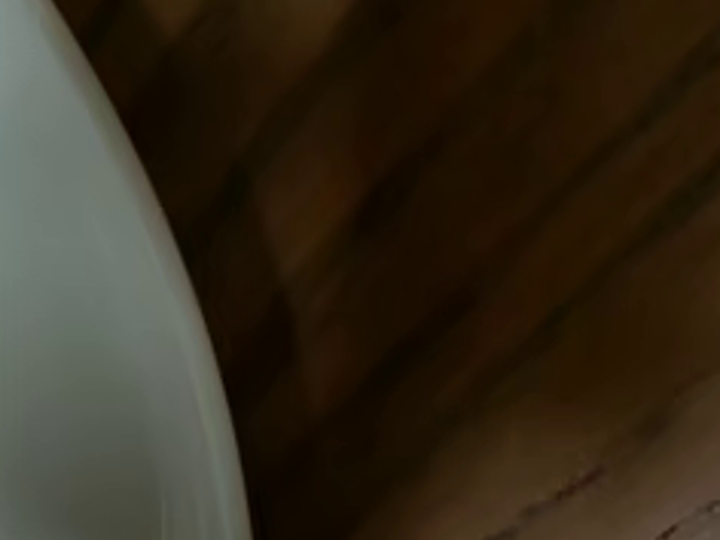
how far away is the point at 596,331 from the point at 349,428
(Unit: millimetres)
24
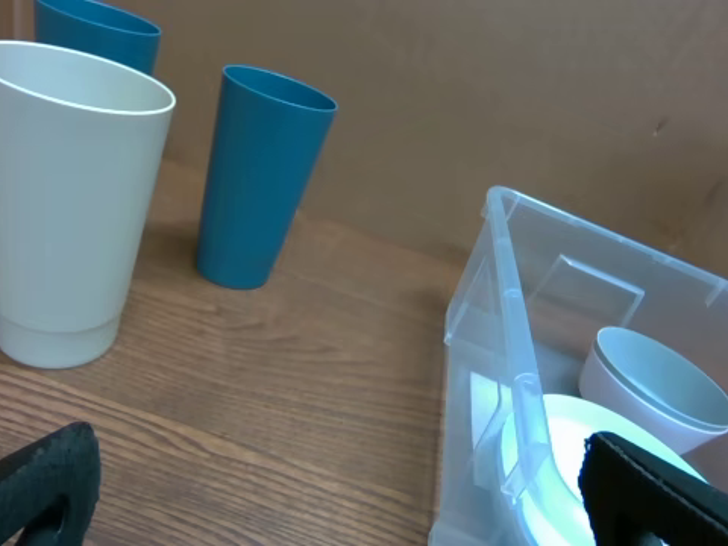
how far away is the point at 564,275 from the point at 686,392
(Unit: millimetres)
143
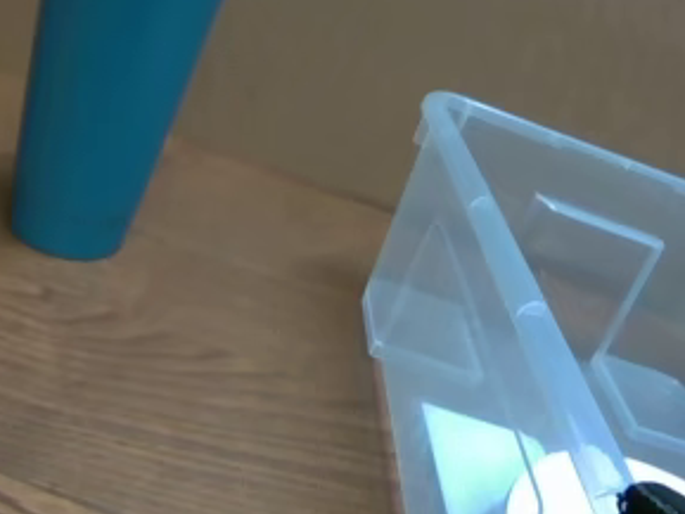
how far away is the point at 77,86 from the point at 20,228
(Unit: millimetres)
97
